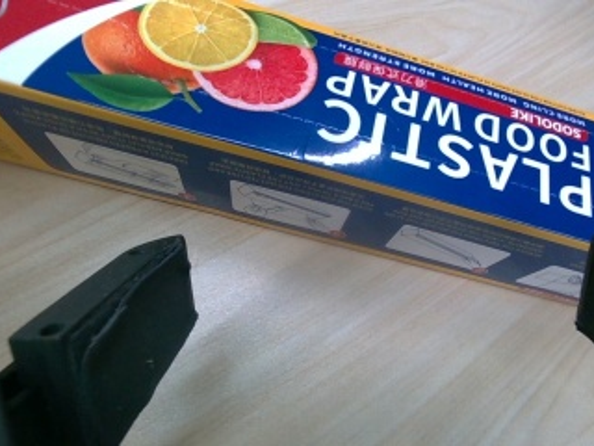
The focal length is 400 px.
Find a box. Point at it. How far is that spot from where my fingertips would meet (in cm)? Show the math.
Where the fingertips would meet: at (379, 250), depth ~ 11.4 cm
Box: at (292, 129), depth ~ 10.8 cm
Forward = object depth - fingertip depth = 10.8 - 11.4 = -0.6 cm
Right of the fingertips ~ -2.4 cm
Down from the fingertips ~ -3.3 cm
Straight-line distance = sqrt(forward**2 + right**2 + down**2) = sqrt((-0.6)**2 + (-2.4)**2 + (-3.3)**2) = 4.1 cm
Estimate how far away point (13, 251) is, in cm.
12.7
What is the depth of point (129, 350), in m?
0.067
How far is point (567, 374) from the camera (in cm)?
15.4
